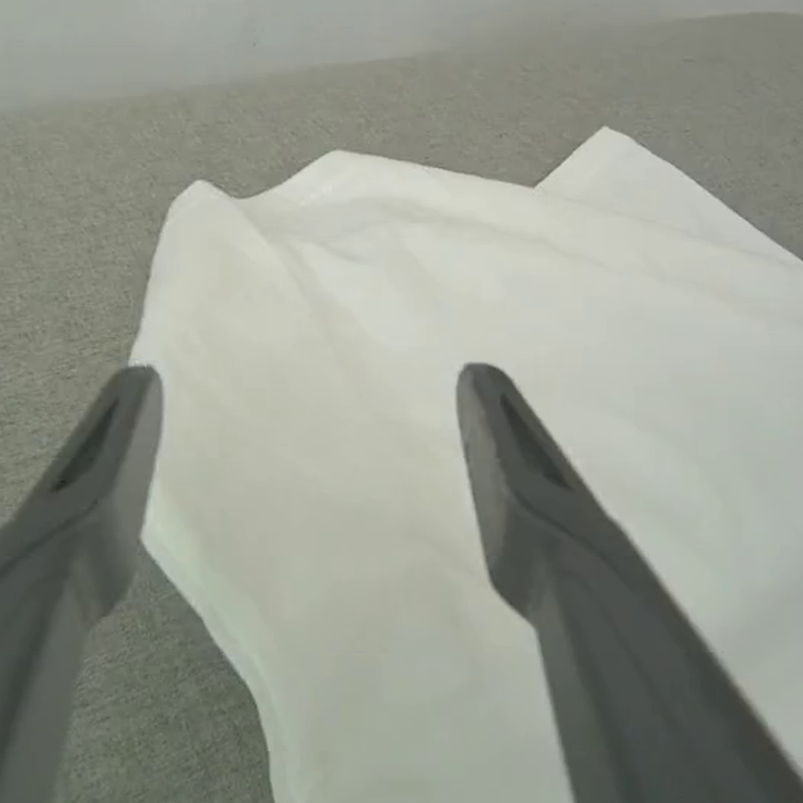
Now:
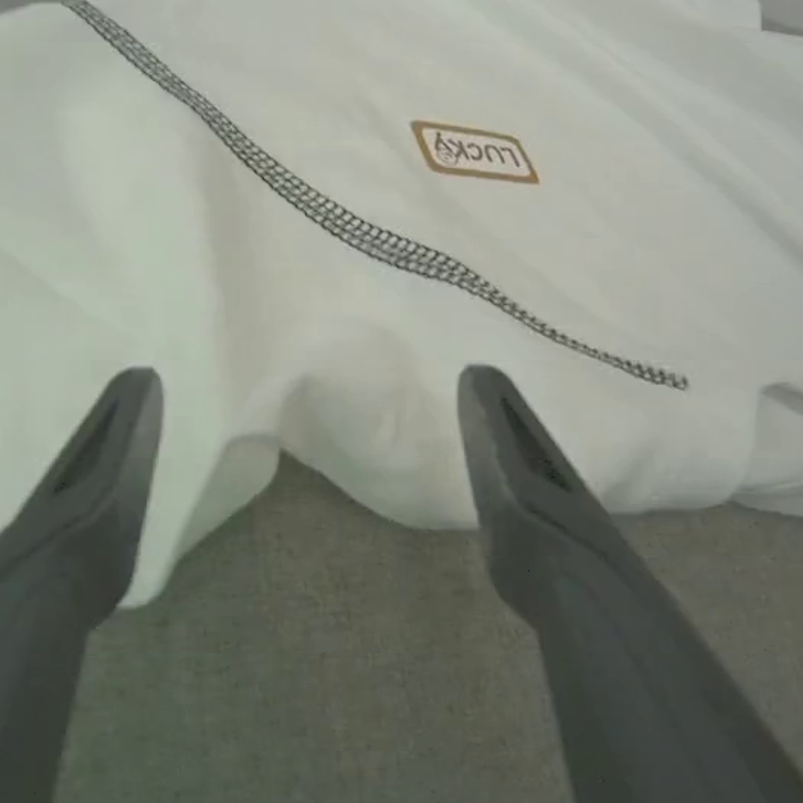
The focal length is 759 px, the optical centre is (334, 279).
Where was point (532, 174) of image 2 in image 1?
hidden
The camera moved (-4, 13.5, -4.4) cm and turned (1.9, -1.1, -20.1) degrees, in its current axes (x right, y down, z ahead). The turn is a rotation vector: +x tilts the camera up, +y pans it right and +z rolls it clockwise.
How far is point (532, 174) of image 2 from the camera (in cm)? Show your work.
In image 1: hidden, so can't triangulate
Depth ≈ 25.1 cm
